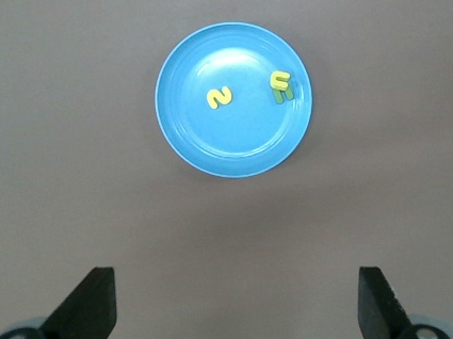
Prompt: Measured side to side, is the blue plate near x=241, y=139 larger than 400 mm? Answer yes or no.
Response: No

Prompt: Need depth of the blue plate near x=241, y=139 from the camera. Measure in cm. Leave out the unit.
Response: 54.7

